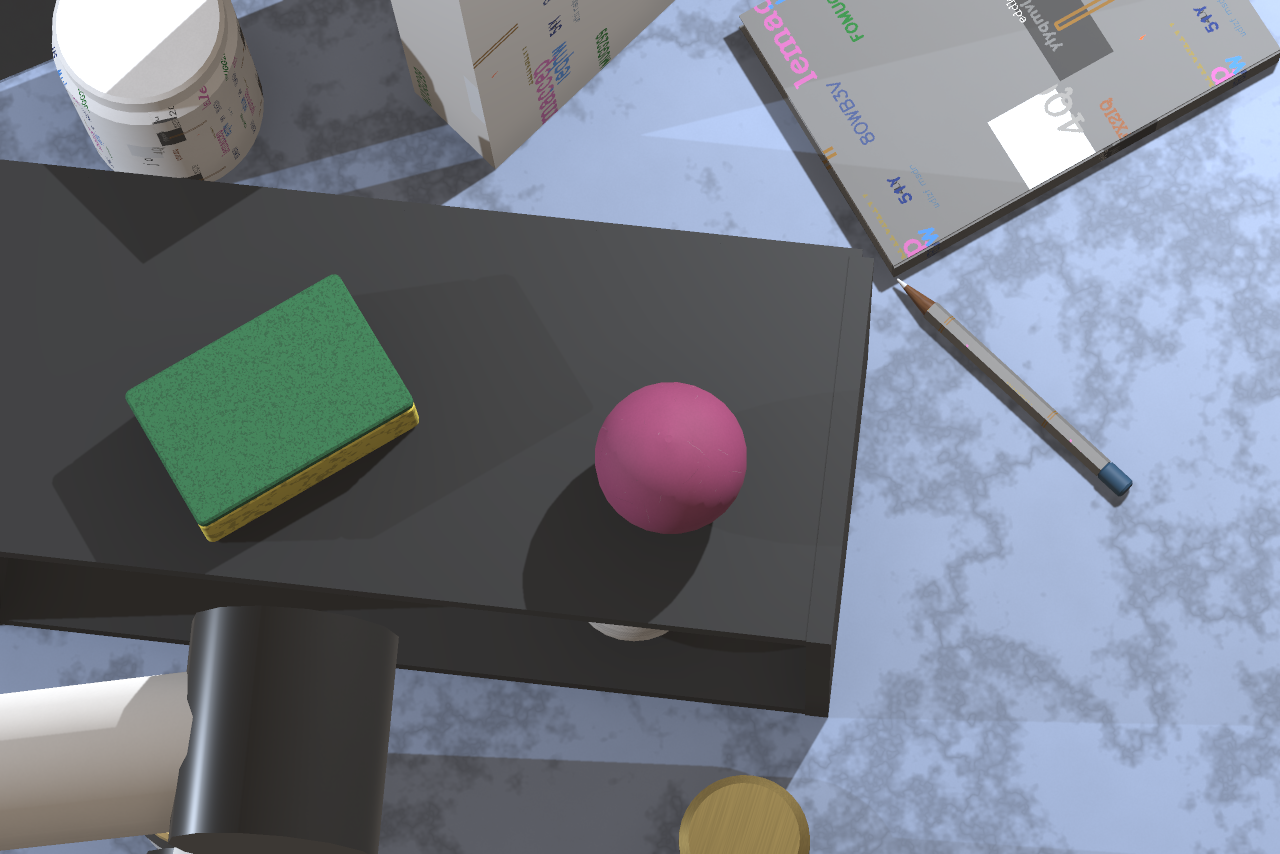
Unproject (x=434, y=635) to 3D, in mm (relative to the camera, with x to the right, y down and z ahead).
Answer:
(-90, 92, 1825)

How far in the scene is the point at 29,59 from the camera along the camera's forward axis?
280.2 cm

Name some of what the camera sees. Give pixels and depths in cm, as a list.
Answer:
- pencil (1020, 392): 184.6 cm
- book (988, 96): 187.6 cm

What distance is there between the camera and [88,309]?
1719mm

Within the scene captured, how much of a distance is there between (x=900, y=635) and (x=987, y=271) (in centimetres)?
17.2

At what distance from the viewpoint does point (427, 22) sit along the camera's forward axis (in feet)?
5.79

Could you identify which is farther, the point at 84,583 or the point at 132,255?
the point at 84,583

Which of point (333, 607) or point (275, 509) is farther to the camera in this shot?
point (333, 607)

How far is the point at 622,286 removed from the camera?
1713 mm

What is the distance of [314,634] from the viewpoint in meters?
1.15

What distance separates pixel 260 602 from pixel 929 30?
15.68 inches

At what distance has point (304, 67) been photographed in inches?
75.08

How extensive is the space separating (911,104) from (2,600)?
0.46 metres

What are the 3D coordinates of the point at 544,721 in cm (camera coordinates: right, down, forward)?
(-4.2, 12.9, 182.4)

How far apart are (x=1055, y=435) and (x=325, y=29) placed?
0.39m

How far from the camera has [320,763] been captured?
3.762ft

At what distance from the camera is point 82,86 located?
5.856 ft
